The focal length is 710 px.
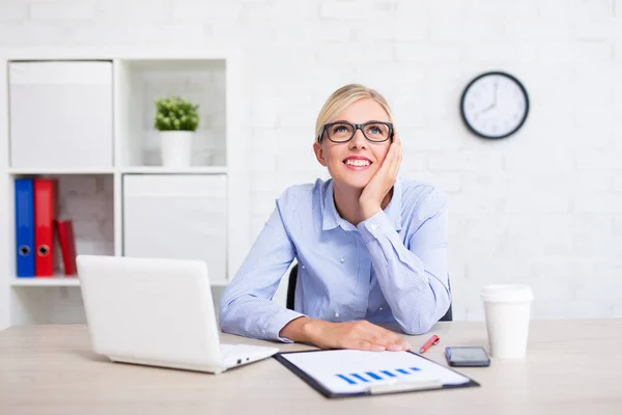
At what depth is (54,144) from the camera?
2643mm

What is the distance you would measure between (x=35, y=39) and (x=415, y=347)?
230cm

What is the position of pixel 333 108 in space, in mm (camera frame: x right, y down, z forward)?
(55, -243, 1738)

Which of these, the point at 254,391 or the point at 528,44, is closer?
the point at 254,391

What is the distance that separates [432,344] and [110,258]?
24.8 inches

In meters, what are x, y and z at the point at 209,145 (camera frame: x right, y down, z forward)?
(-0.43, -0.26, 2.99)

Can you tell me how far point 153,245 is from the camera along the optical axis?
2.64m

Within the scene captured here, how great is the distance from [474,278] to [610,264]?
58 centimetres

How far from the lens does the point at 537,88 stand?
297 centimetres

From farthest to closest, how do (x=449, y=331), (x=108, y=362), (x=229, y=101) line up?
(x=229, y=101)
(x=449, y=331)
(x=108, y=362)

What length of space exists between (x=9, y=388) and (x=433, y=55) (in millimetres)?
2305

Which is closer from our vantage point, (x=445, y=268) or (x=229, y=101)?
(x=445, y=268)

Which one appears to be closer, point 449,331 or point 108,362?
point 108,362

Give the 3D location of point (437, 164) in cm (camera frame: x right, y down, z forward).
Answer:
(53, -18, 296)

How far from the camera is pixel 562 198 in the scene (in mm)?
2980

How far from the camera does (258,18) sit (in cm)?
294

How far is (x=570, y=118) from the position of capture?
2.97 metres

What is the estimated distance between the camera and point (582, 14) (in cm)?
296

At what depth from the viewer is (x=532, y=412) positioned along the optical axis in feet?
3.06

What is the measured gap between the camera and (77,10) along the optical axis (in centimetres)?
295

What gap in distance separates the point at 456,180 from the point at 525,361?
5.87ft

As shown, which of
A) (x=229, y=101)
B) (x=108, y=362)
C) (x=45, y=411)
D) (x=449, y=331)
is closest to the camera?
(x=45, y=411)

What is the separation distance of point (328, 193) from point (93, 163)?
1185 millimetres
